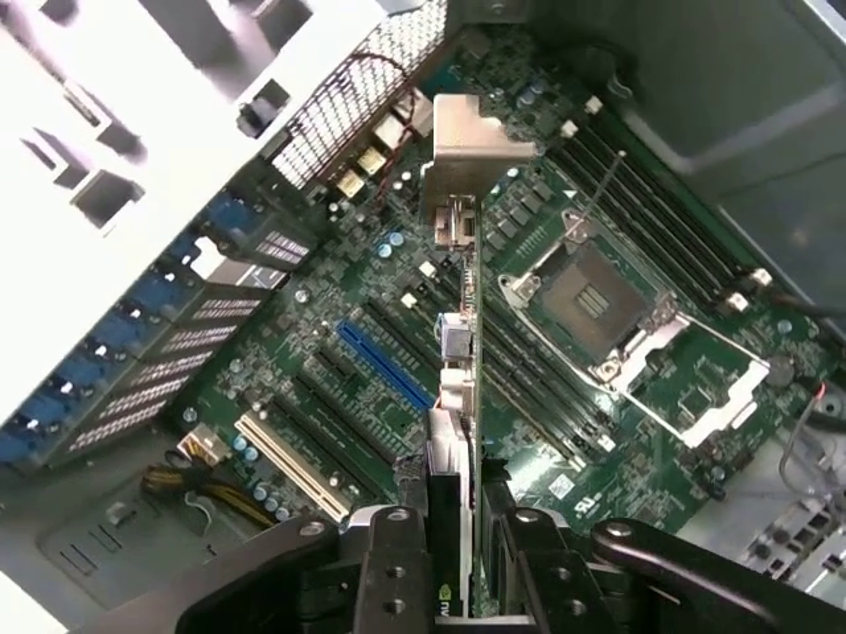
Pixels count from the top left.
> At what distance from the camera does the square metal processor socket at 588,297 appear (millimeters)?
I'd say 318 mm.
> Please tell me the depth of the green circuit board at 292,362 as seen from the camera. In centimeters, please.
Roughly 31.7 cm from the viewpoint.
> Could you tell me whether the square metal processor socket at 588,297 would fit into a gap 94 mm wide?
yep
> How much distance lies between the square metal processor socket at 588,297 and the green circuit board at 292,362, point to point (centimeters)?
Close to 18.5 cm.
